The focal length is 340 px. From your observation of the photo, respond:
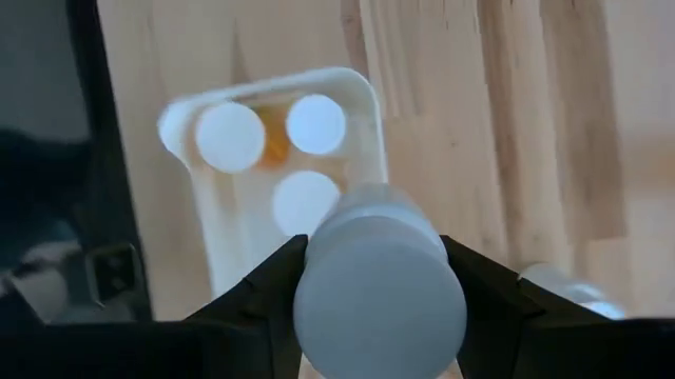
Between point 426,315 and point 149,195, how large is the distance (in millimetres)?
306

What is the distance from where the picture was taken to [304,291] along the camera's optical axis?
0.07m

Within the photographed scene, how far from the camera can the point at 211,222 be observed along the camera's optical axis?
11.82 inches

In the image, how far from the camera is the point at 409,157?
27.4 cm

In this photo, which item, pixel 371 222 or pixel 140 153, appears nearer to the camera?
pixel 371 222

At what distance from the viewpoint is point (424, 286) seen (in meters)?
0.07

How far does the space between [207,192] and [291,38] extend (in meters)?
0.15

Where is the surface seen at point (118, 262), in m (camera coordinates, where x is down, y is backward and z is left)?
(0.060, -0.284, 0.188)

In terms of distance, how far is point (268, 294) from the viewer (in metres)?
0.07

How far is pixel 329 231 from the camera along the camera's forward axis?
0.08 meters

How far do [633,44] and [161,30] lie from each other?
14.73 inches

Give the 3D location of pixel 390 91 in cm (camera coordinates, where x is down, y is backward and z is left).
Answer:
(-8.0, -27.2, -3.9)

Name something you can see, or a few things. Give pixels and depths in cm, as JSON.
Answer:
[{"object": "white pill bottle", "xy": [377, 276], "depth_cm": 6.9}, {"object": "capped bottles", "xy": [229, 137], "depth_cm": 21.9}]

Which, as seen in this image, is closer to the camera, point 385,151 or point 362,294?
point 362,294

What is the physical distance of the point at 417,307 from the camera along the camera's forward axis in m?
0.07

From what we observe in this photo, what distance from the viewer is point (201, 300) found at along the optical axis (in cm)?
30.7

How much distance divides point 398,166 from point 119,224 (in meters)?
0.25

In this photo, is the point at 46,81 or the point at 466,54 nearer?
the point at 466,54
